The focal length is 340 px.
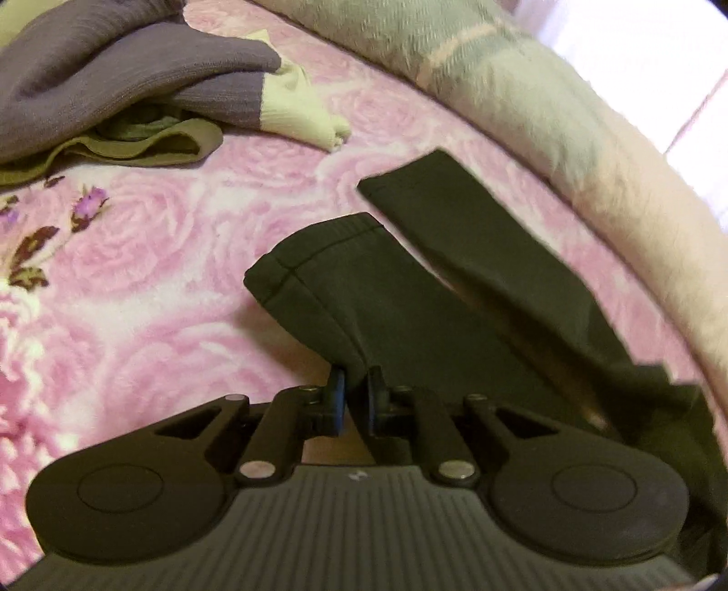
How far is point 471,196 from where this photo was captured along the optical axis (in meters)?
0.315

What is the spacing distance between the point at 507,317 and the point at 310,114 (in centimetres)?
26.0

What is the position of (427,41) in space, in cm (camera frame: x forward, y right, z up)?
(39.7, 10.4, 37.2)

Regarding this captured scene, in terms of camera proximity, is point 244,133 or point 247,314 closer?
point 247,314

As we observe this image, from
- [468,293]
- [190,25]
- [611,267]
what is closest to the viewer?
[468,293]

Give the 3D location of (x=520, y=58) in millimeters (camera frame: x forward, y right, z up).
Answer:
(414, 269, 383)

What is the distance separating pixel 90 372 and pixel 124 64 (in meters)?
0.271

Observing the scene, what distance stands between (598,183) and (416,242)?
0.314 m

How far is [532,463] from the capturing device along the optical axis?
5.6 cm

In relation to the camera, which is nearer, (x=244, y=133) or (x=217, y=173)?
(x=217, y=173)

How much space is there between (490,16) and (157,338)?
0.765 meters

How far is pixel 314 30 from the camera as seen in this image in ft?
1.595

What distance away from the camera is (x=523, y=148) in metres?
0.400

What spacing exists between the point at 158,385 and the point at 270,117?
254 millimetres

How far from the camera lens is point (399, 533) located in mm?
43

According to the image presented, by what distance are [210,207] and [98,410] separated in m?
0.171

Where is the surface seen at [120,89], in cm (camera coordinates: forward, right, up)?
(19.9, -20.8, 17.4)

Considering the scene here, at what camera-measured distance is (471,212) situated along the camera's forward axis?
0.983 ft

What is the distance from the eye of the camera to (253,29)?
447 millimetres

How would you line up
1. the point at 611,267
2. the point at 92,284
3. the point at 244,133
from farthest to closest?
the point at 611,267
the point at 244,133
the point at 92,284

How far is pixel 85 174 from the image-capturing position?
0.729 feet

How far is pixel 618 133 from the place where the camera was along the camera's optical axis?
43.0cm

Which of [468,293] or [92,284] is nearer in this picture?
[92,284]
